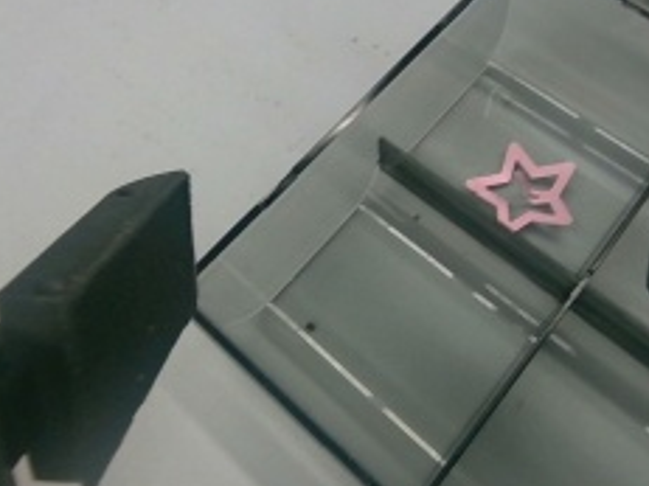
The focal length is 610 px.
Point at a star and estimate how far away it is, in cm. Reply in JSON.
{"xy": [543, 198], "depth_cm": 17.0}
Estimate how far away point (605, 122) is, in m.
0.182
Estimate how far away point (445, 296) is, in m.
0.161
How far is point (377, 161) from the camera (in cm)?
16.5
